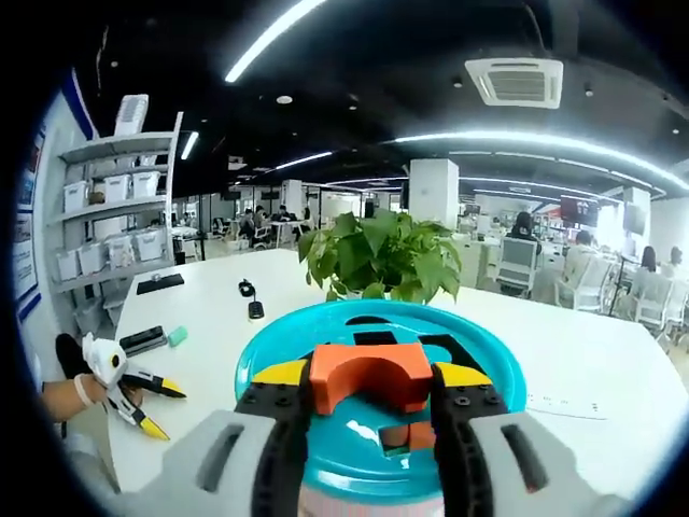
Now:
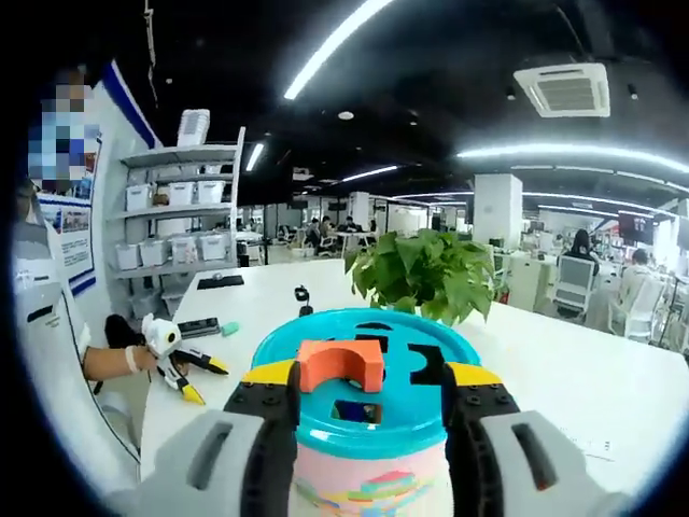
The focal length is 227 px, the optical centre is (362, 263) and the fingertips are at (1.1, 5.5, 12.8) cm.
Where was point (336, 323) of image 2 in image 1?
[327, 320]
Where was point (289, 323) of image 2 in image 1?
[273, 323]
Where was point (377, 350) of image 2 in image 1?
[422, 359]
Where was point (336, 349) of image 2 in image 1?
[366, 358]
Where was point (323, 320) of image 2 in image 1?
[312, 317]
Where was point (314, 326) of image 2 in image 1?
[306, 325]
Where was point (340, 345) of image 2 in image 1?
[370, 352]
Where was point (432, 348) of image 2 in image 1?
[447, 337]
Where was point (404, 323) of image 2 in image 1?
[403, 314]
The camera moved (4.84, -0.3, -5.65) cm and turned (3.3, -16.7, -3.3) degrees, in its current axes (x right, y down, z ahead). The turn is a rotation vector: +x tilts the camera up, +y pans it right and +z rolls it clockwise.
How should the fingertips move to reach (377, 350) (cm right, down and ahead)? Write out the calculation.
Match in image 1: (422, 359)
Lens distortion: small
Without the rotation = (422, 359) rotated by (-3.3, 16.7, 3.3) degrees = (497, 395)
Disparity in x = 497 - 377 = 120 px
Pixels from centre = 497 - 362 = 135 px
Depth = (focal length * move right - pixels from centre * move ahead) / disparity = (227 * 4.84 - 135 * (-5.65)) / 120 = (1098.68 - (-762.75)) / 120 = 1861.43 / 120 = 15.5 cm
Right of the camera ≈ 1.1 cm
Down from the camera ≈ 6.3 cm
Offset = (right, down, depth) - fingertips = (1.1, 6.3, 15.5) - (1.1, 5.5, 12.8) = (0.0, 0.8, 2.7) cm
Would closing now pinch that exact spot? no
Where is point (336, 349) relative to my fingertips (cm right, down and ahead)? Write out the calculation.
Match in image 1: (366, 358)
Lens distortion: small
Without the rotation = (366, 358) rotated by (-3.3, 16.7, 3.3) degrees = (429, 381)
Disparity in x = 429 - 336 = 93 px
Pixels from centre = 429 - 362 = 67 px
Depth = (focal length * move right - pixels from centre * move ahead) / disparity = (227 * 4.84 - 67 * (-5.65)) / 93 = (1098.68 - (-378.55)) / 93 = 1477.23 / 93 = 15.9 cm
Right of the camera ≈ -2.0 cm
Down from the camera ≈ 6.4 cm
Offset = (right, down, depth) - fingertips = (-2.0, 6.4, 15.9) - (1.1, 5.5, 12.8) = (-3.1, 0.9, 3.1) cm
Would closing now pinch that exact spot? no
